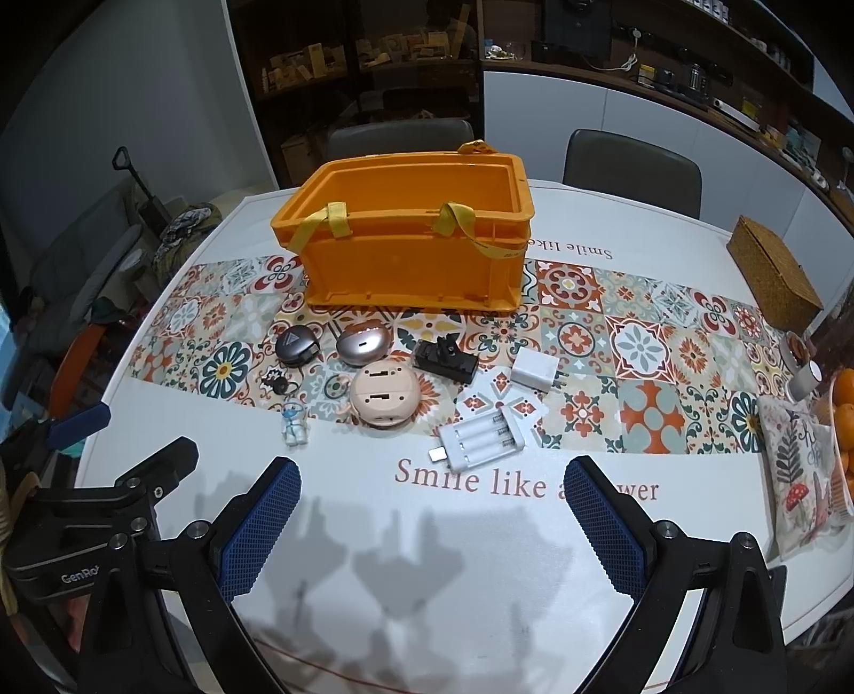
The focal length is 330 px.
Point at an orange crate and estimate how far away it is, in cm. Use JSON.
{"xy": [411, 257], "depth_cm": 35.2}
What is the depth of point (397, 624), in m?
0.228
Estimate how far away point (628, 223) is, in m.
0.526
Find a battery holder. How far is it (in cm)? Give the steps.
Location: (483, 438)
Opposite edges: (467, 418), (484, 464)
Size in pixels = sqrt((484 - 467)^2 + (464 - 418)^2) = 49 px
Real size ≈ 4.9 cm
Distance from the camera = focal length * real size / size in pixels = 330 * 4.9 / 49 = 33.0 cm
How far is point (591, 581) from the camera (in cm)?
23.2
